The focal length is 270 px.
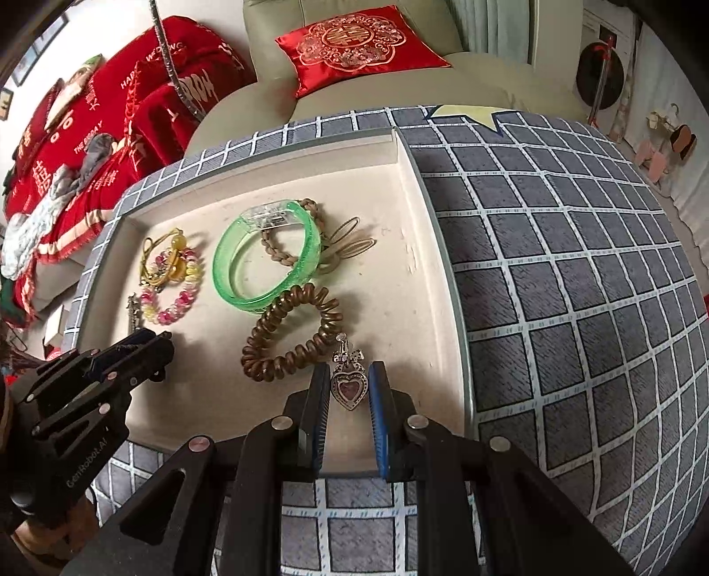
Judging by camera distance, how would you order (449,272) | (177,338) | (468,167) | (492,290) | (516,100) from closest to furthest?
(449,272) → (492,290) → (177,338) → (468,167) → (516,100)

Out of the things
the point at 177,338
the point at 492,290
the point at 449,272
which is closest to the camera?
the point at 449,272

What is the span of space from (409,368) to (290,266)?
9.3 centimetres

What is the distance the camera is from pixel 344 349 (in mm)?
136

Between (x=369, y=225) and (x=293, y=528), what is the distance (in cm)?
18.9

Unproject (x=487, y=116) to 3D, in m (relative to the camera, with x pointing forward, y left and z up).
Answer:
(0.219, -0.155, 0.205)

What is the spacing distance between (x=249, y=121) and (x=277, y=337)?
51.4 centimetres

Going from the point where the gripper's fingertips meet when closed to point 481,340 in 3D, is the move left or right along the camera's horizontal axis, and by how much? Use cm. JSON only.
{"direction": "right", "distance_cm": 7.0}

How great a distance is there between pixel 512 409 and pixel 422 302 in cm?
7.7

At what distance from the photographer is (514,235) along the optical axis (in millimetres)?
155

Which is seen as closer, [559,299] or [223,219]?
[559,299]

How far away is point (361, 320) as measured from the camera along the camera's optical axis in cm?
14.7

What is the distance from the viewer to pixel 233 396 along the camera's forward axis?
0.140 metres

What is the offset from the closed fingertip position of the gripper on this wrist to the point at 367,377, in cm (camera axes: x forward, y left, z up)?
(-0.3, -0.8, 0.1)

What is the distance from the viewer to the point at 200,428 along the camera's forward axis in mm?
136

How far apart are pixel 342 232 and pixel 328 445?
0.416 ft

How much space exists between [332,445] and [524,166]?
25.8 cm

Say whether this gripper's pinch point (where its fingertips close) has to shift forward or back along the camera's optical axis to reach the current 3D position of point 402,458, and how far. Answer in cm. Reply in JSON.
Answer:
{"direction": "back", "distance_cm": 6.1}

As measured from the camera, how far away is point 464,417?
0.092 m

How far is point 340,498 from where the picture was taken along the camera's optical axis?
0.364 feet

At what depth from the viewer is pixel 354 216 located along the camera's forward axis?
0.179 m

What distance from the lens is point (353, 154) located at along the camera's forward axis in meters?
0.190

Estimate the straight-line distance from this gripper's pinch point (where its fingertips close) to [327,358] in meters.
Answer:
0.016

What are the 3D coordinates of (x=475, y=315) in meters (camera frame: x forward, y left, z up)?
(0.138, -0.070, -0.007)

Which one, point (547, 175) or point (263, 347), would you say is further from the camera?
point (547, 175)

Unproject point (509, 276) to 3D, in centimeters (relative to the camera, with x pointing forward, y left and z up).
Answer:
(14.4, -9.8, 1.6)

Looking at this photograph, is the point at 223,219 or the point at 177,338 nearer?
the point at 177,338
